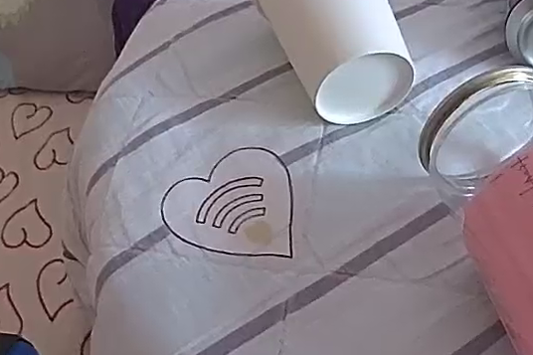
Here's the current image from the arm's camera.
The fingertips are 0.11 metres off the table.
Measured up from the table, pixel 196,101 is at 0.00 metres.
